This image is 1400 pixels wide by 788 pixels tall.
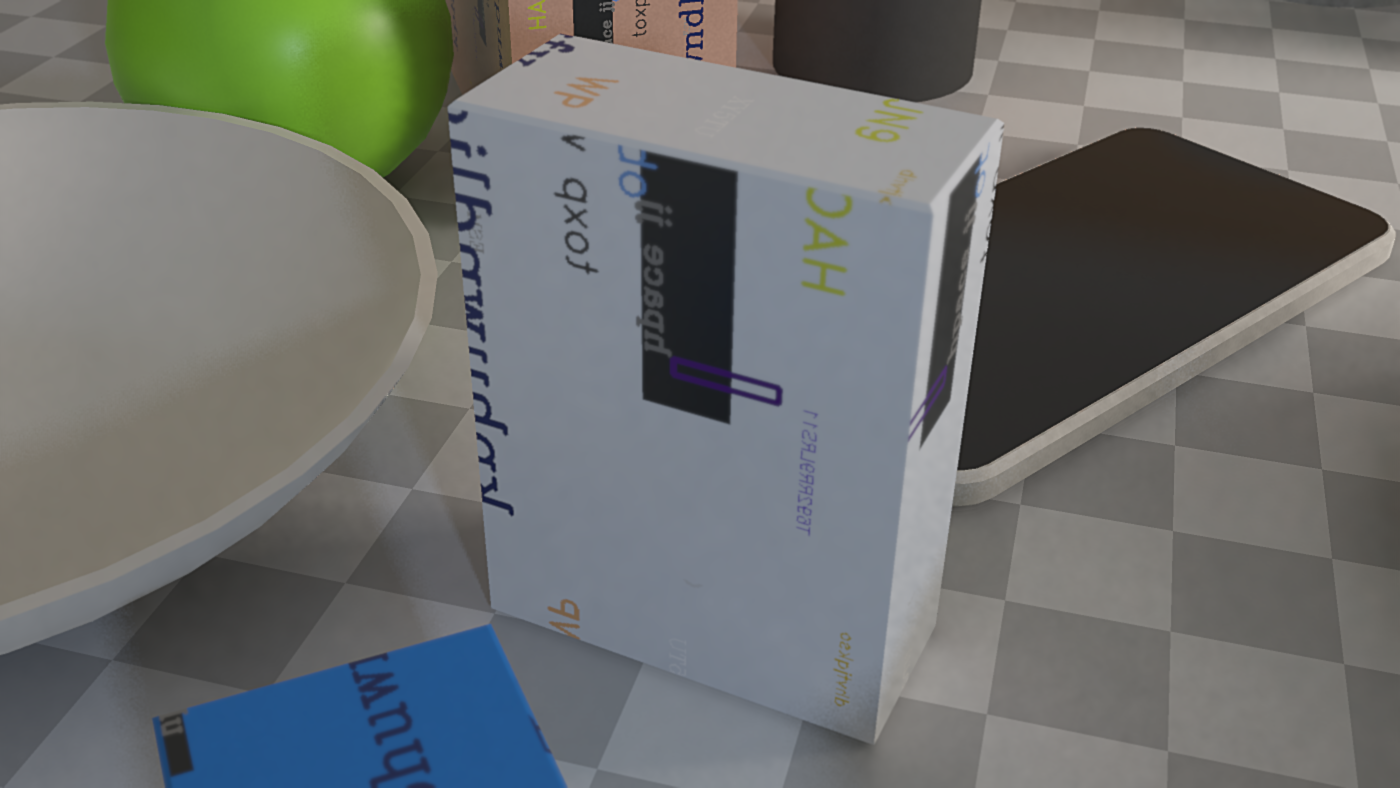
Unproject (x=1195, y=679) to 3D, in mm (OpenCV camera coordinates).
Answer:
(79, 45, 238)

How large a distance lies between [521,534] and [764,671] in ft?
0.143

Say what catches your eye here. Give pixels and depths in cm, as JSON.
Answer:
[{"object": "box", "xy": [721, 364], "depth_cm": 20.0}]

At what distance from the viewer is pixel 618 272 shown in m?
0.200

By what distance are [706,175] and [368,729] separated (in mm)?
78

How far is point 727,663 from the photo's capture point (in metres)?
0.229

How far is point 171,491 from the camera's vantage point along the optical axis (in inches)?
10.53

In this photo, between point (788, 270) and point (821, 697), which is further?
point (821, 697)

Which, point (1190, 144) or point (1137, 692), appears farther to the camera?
point (1190, 144)

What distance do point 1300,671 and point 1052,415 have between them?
66mm

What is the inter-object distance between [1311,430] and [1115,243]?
0.067 m

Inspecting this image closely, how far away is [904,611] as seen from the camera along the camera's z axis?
0.219 metres

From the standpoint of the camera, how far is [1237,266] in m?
0.332

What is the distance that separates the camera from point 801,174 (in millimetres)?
181

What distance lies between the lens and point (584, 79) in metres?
0.204

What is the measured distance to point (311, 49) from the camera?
0.324 metres

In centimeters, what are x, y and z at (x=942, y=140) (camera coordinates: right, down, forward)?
(3.1, -3.2, 19.0)

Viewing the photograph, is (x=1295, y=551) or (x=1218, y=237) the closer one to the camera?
(x=1295, y=551)
